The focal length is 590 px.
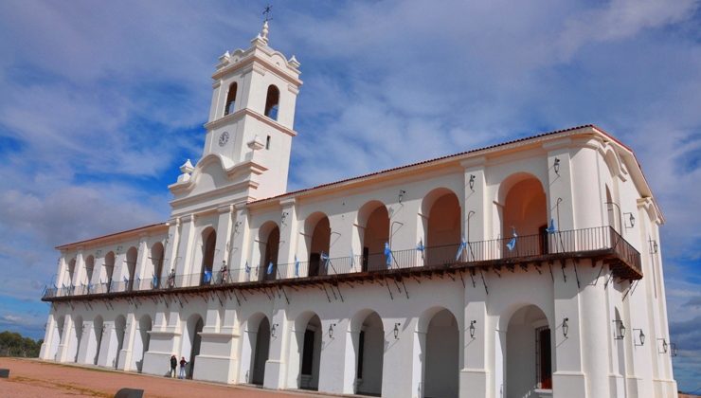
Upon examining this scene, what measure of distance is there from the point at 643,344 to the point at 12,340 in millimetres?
82470

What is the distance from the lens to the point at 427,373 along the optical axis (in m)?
23.8

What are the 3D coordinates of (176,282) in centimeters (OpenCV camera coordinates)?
(-921, 444, 3108)

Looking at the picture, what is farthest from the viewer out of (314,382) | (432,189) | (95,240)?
(95,240)

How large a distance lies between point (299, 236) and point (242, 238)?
11.9ft

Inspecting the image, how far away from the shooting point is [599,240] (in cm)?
1741

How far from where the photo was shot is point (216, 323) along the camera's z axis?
2795 centimetres

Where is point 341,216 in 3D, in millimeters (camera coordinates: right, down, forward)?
(-381, 742, 24812)

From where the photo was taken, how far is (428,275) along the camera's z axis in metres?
20.6

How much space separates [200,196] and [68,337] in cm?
1576

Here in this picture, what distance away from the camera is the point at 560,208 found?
18266 millimetres

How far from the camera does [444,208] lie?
82.7ft

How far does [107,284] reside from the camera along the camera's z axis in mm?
37938

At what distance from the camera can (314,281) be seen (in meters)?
23.8

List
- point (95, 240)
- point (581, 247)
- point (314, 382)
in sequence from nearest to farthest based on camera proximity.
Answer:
point (581, 247)
point (314, 382)
point (95, 240)

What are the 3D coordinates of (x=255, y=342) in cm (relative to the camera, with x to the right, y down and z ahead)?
(-437, 659, 2691)

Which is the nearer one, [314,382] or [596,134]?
[596,134]

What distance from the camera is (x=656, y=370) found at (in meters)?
22.3

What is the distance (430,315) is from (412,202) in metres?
4.29

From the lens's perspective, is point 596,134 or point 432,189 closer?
point 596,134

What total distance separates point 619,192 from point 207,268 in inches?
857

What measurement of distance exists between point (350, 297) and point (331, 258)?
2220 mm

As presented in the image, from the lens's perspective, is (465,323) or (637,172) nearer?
(465,323)
